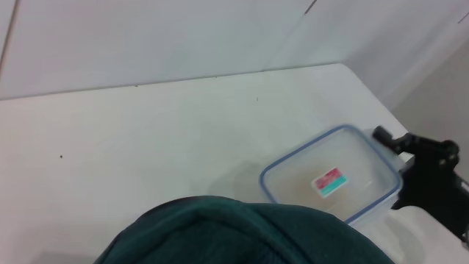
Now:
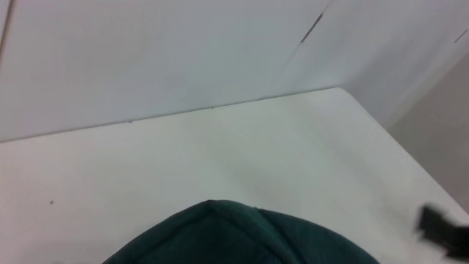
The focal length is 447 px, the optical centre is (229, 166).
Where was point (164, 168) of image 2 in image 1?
[166, 132]
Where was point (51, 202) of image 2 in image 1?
[60, 155]
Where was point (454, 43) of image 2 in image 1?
[457, 23]
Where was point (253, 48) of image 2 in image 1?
[255, 17]
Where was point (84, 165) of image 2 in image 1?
[90, 124]
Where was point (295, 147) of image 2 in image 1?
[295, 118]
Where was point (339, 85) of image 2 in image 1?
[341, 61]
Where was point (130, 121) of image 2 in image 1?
[134, 86]
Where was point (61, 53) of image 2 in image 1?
[69, 12]
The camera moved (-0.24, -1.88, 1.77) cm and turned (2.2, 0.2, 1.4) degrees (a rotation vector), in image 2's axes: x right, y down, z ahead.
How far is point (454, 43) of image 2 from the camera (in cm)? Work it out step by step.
Match in image 1: (457, 23)
Lens distortion: small
Without the rotation = (457, 23) rotated by (-2.2, -0.2, -1.4) degrees = (449, 37)
Disparity in y = 37 - 43 = -6 px, too small to triangulate
Depth ≈ 112.7 cm
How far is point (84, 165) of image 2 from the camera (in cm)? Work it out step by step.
Match in image 1: (90, 124)
Lens distortion: small
Without the rotation = (90, 124) rotated by (-2.2, -0.2, -1.4) degrees = (88, 145)
Disparity in y = 145 - 165 = -20 px
Pixels from centre = 145 - 166 = -21 px
Depth = (focal length × move down - pixels from centre × move ahead) / disparity = (447 × (-1.88) - (-21) × 1.77) / (-20) = (-840.36 - (-37.17)) / (-20) = -803.19 / (-20) = 40.2 cm
